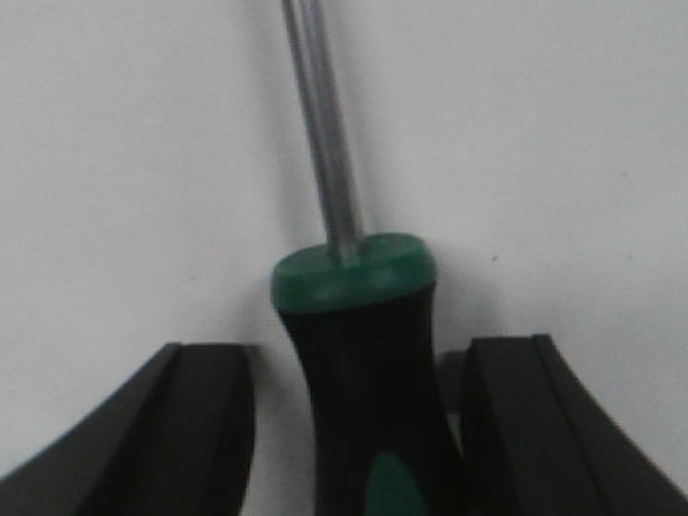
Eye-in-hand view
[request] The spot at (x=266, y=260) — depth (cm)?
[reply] 12.5
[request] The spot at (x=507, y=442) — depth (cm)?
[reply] 8.8
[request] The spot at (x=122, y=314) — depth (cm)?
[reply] 12.7
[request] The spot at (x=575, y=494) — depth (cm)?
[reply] 8.0
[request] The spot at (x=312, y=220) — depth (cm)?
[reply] 12.4
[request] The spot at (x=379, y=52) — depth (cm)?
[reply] 11.8
